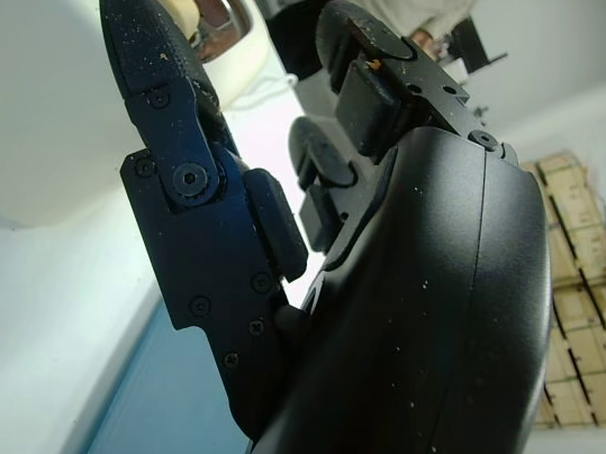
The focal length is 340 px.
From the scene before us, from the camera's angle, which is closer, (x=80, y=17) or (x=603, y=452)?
(x=80, y=17)

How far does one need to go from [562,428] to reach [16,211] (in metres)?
4.071

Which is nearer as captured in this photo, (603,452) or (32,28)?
(32,28)

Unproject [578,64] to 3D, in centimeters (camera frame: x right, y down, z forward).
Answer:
(256.7, -151.0, 297.3)

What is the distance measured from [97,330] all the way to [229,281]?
18.8cm

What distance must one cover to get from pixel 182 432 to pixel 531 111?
4.018 meters

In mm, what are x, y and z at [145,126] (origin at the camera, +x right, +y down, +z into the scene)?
(-33, -21, 70)

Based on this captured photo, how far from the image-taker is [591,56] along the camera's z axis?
291.7 cm

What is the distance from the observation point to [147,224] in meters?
0.071

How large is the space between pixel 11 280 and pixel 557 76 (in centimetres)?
412.6

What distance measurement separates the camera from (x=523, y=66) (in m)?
3.137

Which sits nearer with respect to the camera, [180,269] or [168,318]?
[180,269]

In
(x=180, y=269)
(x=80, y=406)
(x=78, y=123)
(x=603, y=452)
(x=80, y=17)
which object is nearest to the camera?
(x=180, y=269)

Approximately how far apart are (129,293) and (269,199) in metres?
0.202

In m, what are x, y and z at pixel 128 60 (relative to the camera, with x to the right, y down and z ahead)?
(-0.037, -0.036, 0.071)

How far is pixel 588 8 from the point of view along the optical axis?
280.6cm

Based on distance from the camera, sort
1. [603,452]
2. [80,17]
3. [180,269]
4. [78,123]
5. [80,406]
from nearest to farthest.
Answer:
[180,269] → [80,17] → [78,123] → [80,406] → [603,452]

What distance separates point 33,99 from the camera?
5.03 inches

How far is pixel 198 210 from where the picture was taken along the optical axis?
71 mm

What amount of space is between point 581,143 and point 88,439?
3.752 metres

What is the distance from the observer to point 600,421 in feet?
9.050

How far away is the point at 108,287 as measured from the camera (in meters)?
0.226

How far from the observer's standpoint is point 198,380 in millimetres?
254
